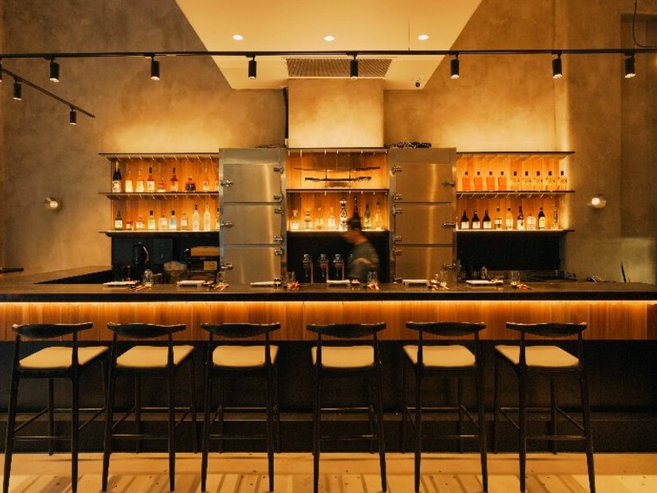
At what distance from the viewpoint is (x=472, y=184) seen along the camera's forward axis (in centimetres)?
575

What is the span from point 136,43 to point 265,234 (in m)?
3.25

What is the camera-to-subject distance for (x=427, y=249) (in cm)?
545

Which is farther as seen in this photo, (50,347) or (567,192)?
(567,192)

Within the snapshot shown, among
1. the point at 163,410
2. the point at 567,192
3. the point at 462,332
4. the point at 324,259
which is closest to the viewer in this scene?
the point at 462,332

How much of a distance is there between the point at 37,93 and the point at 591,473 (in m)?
7.34

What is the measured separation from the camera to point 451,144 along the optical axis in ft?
20.1

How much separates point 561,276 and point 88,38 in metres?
6.89

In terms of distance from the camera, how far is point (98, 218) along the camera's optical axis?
611 cm

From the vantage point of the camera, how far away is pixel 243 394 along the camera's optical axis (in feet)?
11.0

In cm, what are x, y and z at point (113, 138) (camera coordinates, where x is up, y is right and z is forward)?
(147, -293, 608)

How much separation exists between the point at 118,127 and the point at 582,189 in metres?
6.12

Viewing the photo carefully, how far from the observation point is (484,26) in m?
6.13

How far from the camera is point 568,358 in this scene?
9.40 ft

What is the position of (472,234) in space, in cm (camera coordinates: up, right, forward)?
(16, 189, 597)

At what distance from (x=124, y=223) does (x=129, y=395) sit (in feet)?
10.1

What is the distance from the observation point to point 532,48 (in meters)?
6.13

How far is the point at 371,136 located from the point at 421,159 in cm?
67

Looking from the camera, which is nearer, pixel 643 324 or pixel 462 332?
pixel 462 332

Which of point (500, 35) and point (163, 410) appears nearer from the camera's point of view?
point (163, 410)

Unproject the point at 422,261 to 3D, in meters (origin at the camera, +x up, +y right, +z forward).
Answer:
(-0.18, 1.13, 5.45)

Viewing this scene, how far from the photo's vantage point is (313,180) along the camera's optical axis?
558cm

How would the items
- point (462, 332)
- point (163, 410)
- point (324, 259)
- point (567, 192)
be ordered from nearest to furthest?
point (462, 332) < point (163, 410) < point (324, 259) < point (567, 192)
